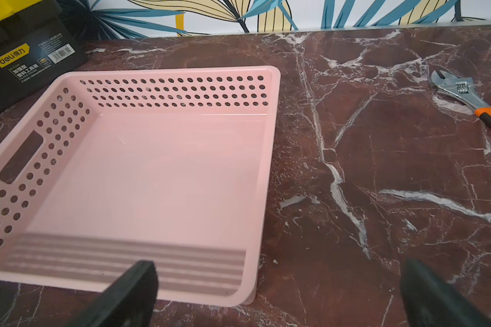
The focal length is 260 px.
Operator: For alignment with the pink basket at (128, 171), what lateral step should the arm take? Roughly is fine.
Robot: Left 22 cm.
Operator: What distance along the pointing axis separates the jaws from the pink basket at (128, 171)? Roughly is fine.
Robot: 24 cm.
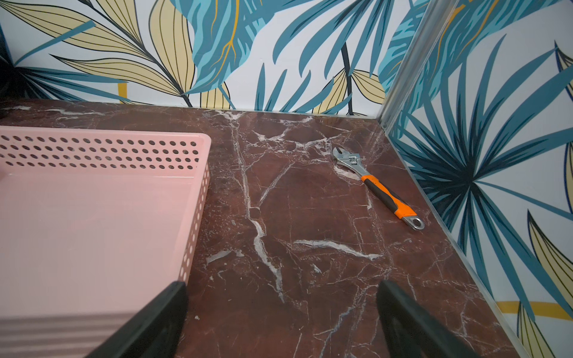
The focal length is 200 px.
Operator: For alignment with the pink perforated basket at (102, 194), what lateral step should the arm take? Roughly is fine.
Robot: Left 28 cm.
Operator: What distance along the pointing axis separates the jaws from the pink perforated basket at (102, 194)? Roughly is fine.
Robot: 20 cm.
